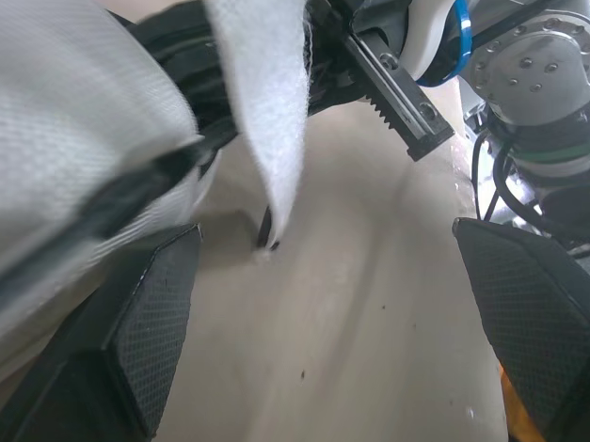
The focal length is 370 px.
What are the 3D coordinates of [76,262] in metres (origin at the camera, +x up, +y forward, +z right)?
(-0.007, 0.063, -0.037)

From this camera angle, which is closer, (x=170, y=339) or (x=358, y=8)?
(x=170, y=339)

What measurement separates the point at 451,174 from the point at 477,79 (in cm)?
11.3

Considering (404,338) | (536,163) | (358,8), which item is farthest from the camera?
(536,163)

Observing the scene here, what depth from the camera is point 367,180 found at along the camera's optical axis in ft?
0.689

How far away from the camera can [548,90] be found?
0.185m

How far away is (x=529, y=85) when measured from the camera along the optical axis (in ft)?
0.609

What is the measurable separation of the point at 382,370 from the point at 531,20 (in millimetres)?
164

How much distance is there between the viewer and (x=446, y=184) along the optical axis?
10.89 inches

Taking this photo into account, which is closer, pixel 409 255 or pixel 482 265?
pixel 482 265

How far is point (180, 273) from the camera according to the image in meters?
0.083

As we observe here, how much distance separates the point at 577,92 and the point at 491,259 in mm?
156

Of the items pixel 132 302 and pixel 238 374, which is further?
pixel 238 374

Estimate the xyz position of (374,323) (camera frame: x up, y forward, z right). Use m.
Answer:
(-0.041, 0.148, 0.032)

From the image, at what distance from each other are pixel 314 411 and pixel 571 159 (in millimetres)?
219

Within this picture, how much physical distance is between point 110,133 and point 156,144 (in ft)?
0.033

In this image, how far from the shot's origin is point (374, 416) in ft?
0.400

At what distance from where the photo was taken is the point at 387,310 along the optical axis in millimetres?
156

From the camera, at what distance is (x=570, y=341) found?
5.9cm

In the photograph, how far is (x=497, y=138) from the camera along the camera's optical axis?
23.7 centimetres

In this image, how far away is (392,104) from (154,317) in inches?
3.69

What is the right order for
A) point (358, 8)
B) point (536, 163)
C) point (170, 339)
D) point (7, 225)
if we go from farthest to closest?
1. point (536, 163)
2. point (358, 8)
3. point (170, 339)
4. point (7, 225)

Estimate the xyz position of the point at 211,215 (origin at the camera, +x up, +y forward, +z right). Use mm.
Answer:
(2, 134, -30)
